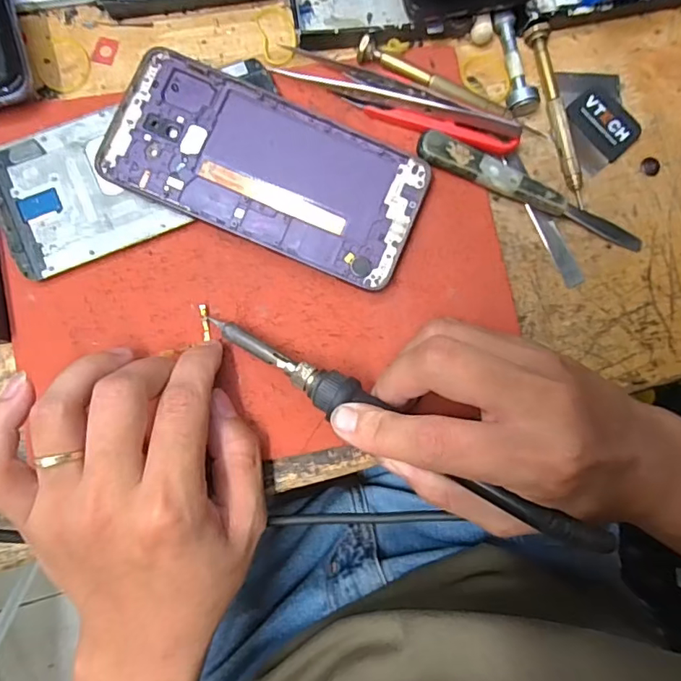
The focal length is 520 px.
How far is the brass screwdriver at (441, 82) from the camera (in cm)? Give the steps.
Edge pixels: (360, 40), (550, 139)
Real size across the view ≈ 11.5 cm
Size in the image = sqrt((550 - 360)^2 + (139 - 40)^2) = 214 px
Depth = focal length * real size / size in the image = 520 * 11.5 / 214 = 27.9 cm
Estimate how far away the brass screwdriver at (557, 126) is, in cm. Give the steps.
Edge pixels: (535, 23), (577, 206)
Real size across the view ≈ 10.3 cm
Size in the image = sqrt((577 - 535)^2 + (206 - 23)^2) = 188 px
Depth = focal length * real size / size in the image = 520 * 10.3 / 188 = 28.5 cm
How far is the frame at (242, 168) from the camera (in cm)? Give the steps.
Edge pixels: (119, 107), (411, 231)
Real size across the view ≈ 16.1 cm
Size in the image = sqrt((411 - 119)^2 + (231 - 107)^2) = 317 px
Depth = focal length * real size / size in the image = 520 * 16.1 / 317 = 26.4 cm
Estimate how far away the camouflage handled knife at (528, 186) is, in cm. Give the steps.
Edge pixels: (418, 141), (641, 241)
Real size across the view ≈ 13.1 cm
Size in the image = sqrt((641 - 418)^2 + (241 - 141)^2) = 244 px
Depth = focal length * real size / size in the image = 520 * 13.1 / 244 = 27.9 cm
